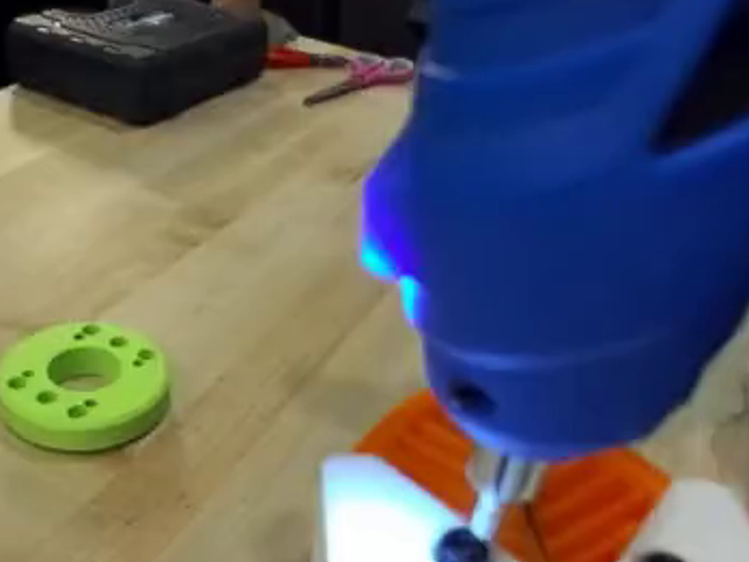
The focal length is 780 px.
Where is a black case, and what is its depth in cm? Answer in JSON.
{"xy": [151, 57], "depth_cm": 69.8}
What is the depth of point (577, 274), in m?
0.11
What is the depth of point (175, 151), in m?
0.69
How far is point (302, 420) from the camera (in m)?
0.42
